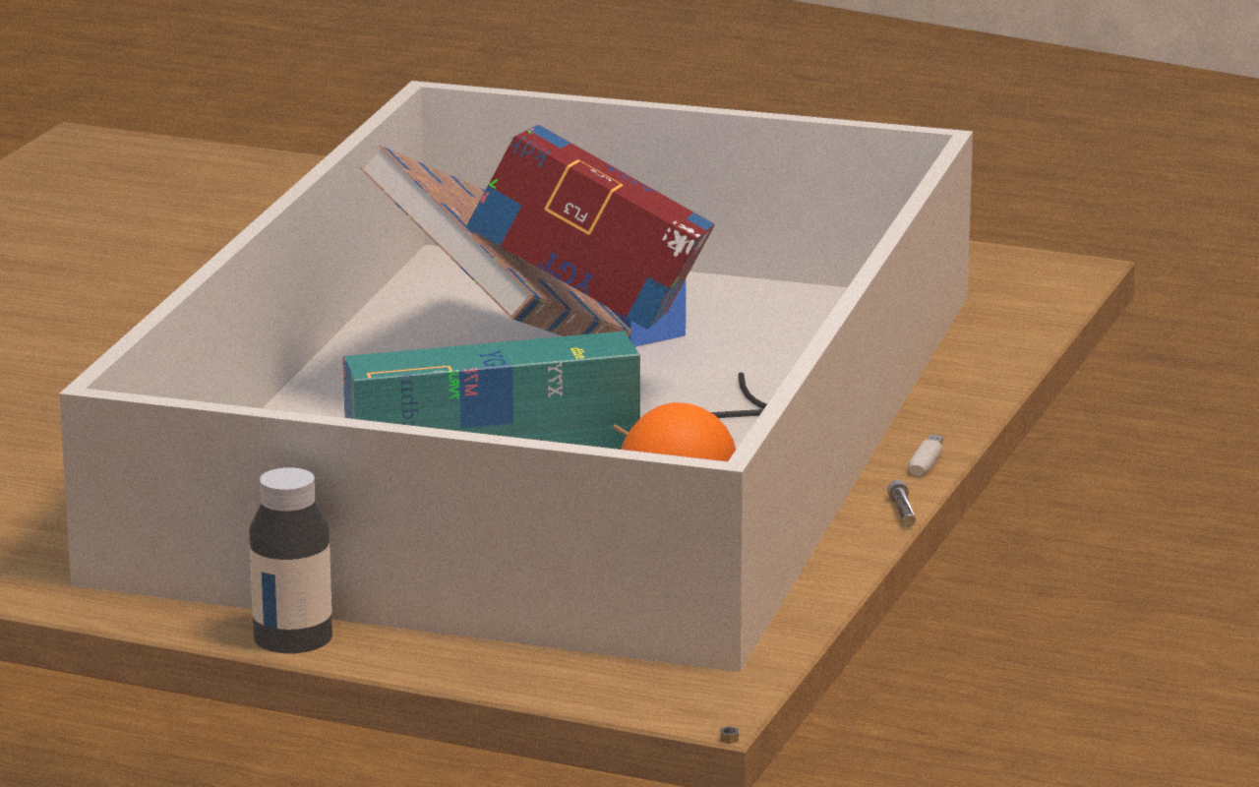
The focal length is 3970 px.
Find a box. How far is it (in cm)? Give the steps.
Position in the image: (590, 225)
Edge pixels: (495, 171), (685, 279)
Size in pixels = sqrt((685 - 495)^2 + (279 - 171)^2) = 219 px
True size ≈ 13.4 cm
Depth = focal length * true size / size in pixels = 3970 * 13.4 / 219 = 242.9 cm
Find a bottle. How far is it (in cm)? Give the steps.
Position in the image: (290, 565)
Edge pixels: (286, 467), (293, 652)
Size in pixels = sqrt((293 - 286)^2 + (652 - 467)^2) = 185 px
True size ≈ 10.4 cm
Depth = focal length * true size / size in pixels = 3970 * 10.4 / 185 = 223.2 cm
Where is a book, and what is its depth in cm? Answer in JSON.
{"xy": [483, 257], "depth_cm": 243.6}
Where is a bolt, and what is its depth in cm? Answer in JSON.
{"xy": [901, 501], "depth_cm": 237.8}
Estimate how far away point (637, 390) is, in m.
2.377
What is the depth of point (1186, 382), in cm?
436.1
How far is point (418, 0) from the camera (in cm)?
571.3
